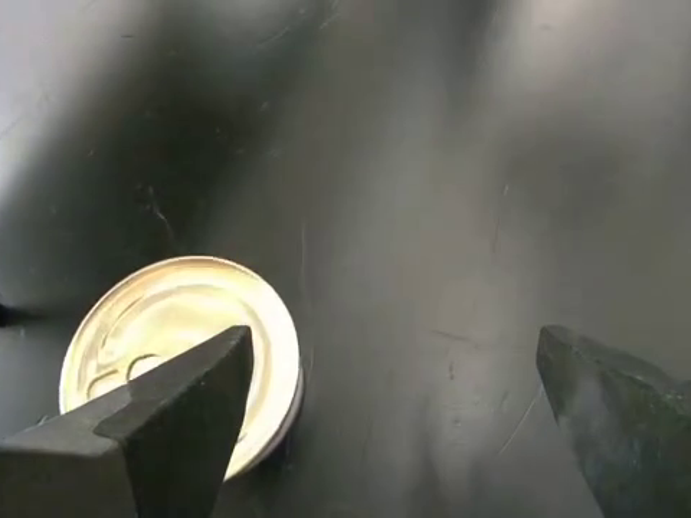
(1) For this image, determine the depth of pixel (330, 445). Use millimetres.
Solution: Around 197 mm.
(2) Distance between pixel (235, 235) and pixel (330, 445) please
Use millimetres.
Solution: Around 112 mm, point to point.
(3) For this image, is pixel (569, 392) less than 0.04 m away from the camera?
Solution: no
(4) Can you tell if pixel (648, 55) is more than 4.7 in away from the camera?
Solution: yes
